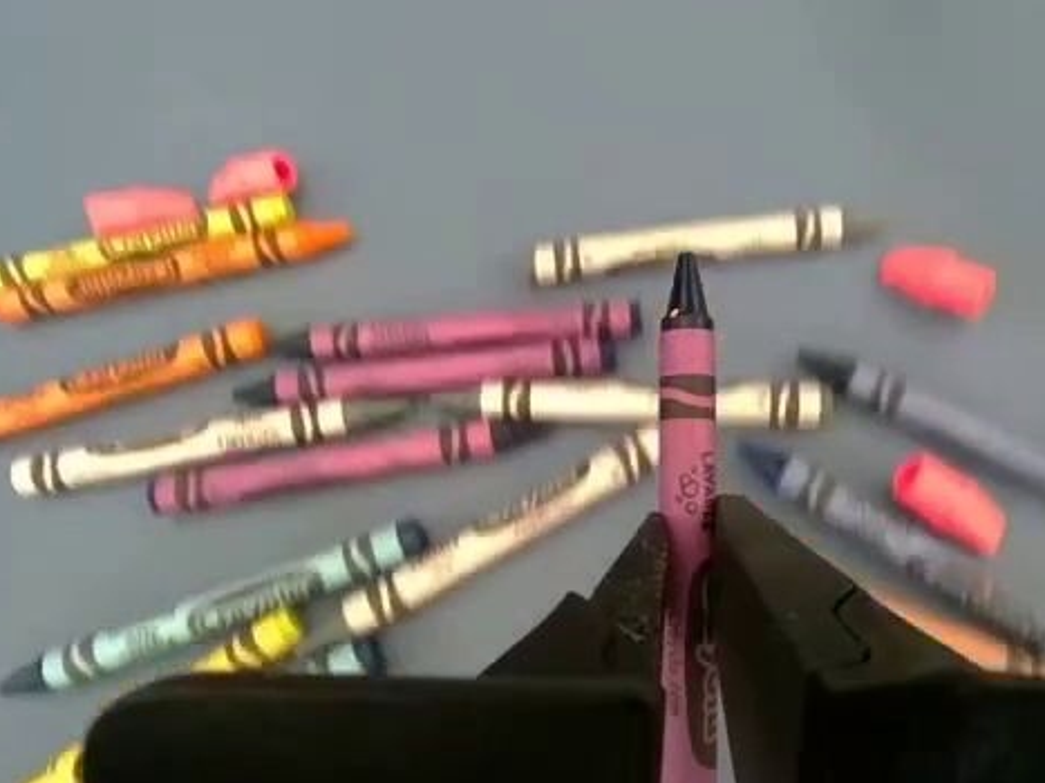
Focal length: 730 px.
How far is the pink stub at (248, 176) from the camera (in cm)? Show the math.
Actual size ≈ 2.3 cm
Endpoints: (210, 183), (296, 168)
Size in pixels = √((296 − 210)² + (183 − 168)²) = 87 px
Depth = focal length × actual size / size in pixels = 730 × 2.3 / 87 = 19.3 cm
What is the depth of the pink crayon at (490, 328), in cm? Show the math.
Actual size ≈ 8.9 cm
Endpoints: (274, 346), (640, 317)
Size in pixels = √((640 − 274)² + (346 − 317)²) = 367 px
Depth = focal length × actual size / size in pixels = 730 × 8.9 / 367 = 17.7 cm
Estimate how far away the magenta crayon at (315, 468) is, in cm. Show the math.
Actual size ≈ 8.9 cm
Endpoints: (148, 498), (540, 428)
Size in pixels = √((540 − 148)² + (498 − 428)²) = 398 px
Depth = focal length × actual size / size in pixels = 730 × 8.9 / 398 = 16.3 cm
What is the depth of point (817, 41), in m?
0.21
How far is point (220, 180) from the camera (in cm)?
19.2
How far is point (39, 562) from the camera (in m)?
0.16
